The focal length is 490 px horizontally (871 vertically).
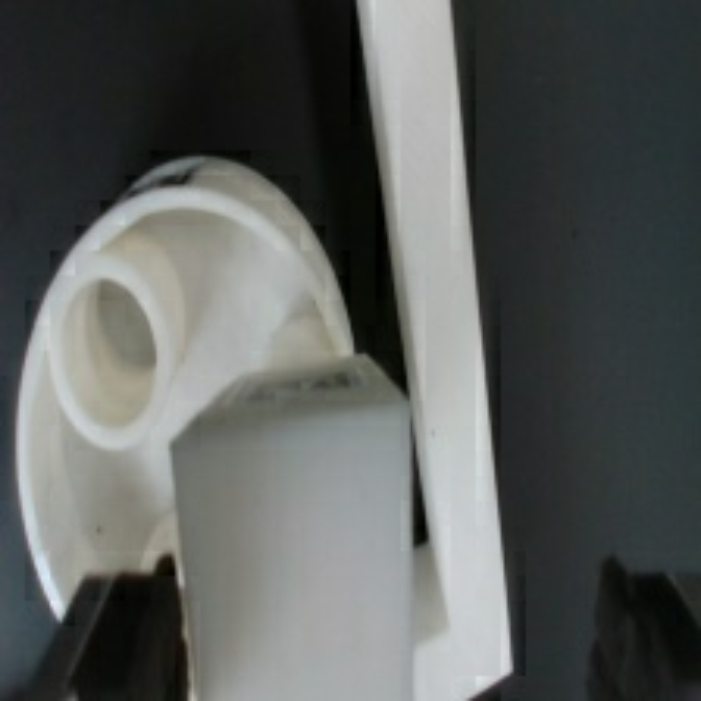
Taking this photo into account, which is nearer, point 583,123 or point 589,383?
point 583,123

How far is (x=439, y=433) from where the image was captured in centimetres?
15.5

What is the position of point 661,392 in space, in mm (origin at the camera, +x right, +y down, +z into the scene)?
(121, 11, 197)

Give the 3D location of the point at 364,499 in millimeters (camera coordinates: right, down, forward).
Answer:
(1, 14, 80)

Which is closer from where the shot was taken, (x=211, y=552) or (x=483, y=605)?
(x=211, y=552)

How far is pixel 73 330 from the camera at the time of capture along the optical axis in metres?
0.144

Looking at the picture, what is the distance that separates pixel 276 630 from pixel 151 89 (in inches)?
4.36

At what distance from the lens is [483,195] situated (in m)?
0.171

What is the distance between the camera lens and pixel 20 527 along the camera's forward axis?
17.8 cm

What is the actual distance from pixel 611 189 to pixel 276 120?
0.118 m

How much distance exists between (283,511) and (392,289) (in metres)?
0.102

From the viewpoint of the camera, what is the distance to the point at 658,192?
0.589 ft

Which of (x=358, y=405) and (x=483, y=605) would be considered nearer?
(x=358, y=405)

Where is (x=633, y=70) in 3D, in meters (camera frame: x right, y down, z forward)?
(0.095, -0.053, 0.169)

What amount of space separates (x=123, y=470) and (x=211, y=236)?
0.058 m

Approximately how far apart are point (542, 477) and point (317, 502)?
0.144 meters

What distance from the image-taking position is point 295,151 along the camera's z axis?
161 millimetres

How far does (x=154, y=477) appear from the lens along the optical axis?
0.174 m

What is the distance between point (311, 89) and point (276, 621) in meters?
0.104

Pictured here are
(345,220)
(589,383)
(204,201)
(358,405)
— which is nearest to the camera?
(358,405)

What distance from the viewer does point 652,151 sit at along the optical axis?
0.578ft

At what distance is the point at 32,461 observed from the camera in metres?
0.150

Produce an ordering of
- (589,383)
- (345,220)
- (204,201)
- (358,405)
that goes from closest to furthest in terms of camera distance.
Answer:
(358,405)
(204,201)
(345,220)
(589,383)
